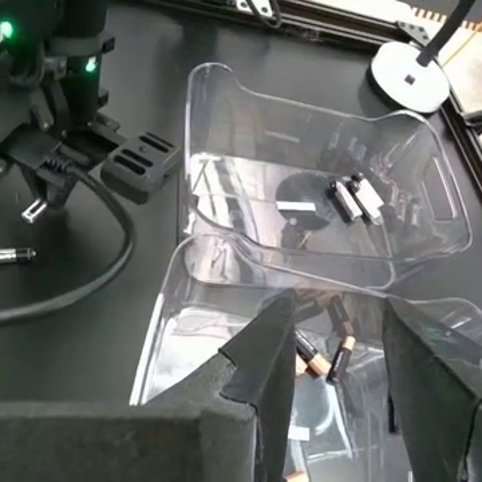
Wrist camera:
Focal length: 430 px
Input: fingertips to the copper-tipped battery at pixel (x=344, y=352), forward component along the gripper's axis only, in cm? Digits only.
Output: 22
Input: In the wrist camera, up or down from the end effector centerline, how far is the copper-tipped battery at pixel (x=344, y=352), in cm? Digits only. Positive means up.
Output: -17
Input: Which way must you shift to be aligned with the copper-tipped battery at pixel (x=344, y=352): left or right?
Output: right
